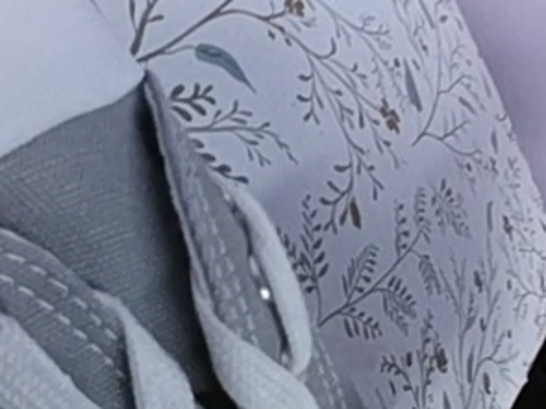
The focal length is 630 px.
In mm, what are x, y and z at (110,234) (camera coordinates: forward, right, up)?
(85, -22, -4)

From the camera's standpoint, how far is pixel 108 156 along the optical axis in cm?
8.7

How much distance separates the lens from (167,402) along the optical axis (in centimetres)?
8.5

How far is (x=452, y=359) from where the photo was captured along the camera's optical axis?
27.2 cm

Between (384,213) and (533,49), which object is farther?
(533,49)

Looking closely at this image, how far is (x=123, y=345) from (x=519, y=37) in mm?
531

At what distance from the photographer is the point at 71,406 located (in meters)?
0.078

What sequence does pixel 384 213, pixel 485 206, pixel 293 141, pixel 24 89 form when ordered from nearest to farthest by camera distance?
pixel 24 89
pixel 293 141
pixel 384 213
pixel 485 206

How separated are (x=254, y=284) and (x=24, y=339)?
0.037 meters

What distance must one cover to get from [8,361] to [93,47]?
0.160 feet

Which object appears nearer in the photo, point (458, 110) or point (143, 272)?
point (143, 272)

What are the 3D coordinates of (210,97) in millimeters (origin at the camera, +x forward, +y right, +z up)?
(189, -19, 33)

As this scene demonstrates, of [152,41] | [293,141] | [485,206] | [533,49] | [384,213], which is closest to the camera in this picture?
[152,41]

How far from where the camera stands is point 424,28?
399 mm

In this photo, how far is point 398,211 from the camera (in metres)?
0.270

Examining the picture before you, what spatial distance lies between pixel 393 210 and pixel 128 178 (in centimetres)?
19.2

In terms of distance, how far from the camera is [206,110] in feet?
0.610

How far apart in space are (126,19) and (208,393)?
0.386 ft

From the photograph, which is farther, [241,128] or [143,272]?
[241,128]

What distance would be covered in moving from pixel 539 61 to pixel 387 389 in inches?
16.31

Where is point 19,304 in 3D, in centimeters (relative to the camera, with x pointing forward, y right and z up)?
(7.3, -3.2, -1.2)

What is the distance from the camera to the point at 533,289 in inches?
16.83

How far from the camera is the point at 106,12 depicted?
6.51 inches
